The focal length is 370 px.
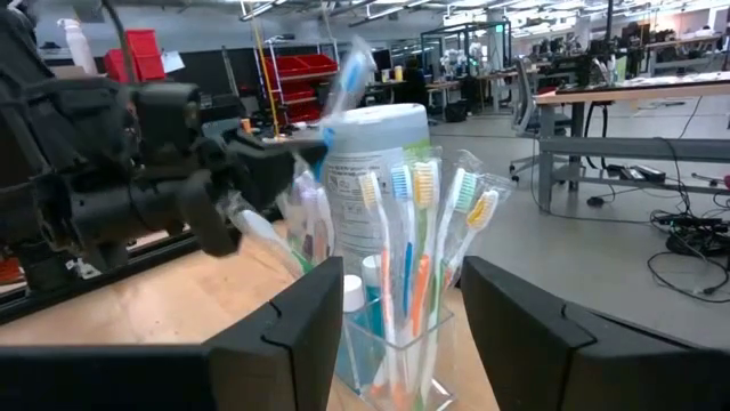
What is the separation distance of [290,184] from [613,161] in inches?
116.91

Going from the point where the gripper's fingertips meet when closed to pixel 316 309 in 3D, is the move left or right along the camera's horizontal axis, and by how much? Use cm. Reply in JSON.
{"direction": "left", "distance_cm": 2.0}

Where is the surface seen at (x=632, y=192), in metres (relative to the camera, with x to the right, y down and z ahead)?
(2.007, -0.111, 2.755)

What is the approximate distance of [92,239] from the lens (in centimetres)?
28.8

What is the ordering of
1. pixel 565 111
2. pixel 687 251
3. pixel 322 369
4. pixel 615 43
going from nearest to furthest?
pixel 322 369
pixel 687 251
pixel 615 43
pixel 565 111

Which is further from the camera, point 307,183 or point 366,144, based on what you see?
point 366,144

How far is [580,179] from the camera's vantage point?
8.541 ft

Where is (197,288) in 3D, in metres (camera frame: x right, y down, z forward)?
(-0.237, 0.114, 0.513)

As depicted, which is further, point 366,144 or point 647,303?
point 647,303

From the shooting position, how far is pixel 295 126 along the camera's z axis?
8.968 ft

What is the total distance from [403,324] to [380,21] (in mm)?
5558

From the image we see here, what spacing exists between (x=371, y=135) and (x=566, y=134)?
9.745 feet

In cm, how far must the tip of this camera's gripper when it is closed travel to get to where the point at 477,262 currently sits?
2.2

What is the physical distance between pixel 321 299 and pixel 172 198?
0.257 metres

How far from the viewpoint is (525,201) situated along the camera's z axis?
9.584 feet

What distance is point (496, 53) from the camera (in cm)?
512.4

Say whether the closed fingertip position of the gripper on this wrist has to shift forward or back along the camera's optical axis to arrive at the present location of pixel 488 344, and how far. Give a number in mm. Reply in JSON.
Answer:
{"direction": "back", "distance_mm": 22}

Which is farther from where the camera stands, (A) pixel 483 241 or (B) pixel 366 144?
(A) pixel 483 241

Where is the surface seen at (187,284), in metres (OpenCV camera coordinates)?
(-0.259, 0.112, 0.529)

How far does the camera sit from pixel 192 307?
467 mm

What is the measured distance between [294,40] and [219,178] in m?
4.968

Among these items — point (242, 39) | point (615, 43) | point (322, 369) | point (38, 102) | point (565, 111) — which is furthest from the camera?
point (242, 39)

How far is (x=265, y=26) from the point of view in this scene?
4593 mm

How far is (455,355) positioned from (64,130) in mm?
363

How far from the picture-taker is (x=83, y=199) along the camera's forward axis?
284mm

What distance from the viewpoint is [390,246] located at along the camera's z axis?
10.38 inches

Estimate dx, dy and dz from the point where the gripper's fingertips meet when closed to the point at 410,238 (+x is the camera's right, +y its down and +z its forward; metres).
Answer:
(0.020, 0.004, 0.155)
